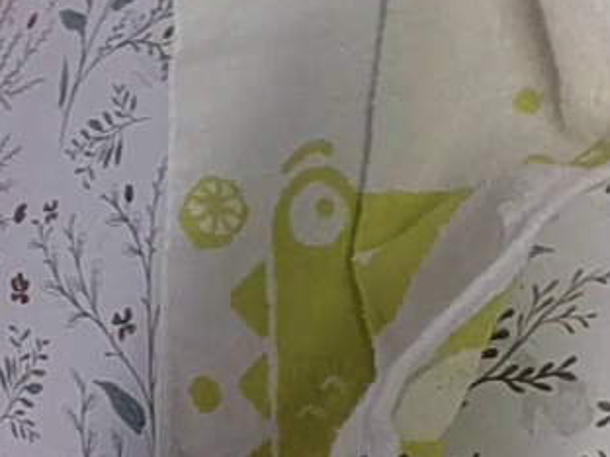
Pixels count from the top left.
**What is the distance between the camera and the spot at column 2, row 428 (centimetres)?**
32.7 cm.

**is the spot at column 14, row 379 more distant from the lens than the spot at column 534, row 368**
Yes.

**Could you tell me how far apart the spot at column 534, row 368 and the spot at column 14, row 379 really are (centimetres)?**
25.9 cm.

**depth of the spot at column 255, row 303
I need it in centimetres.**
25.4 cm.

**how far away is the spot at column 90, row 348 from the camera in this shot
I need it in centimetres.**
29.7 cm.

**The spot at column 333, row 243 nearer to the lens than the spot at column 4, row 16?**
Yes.

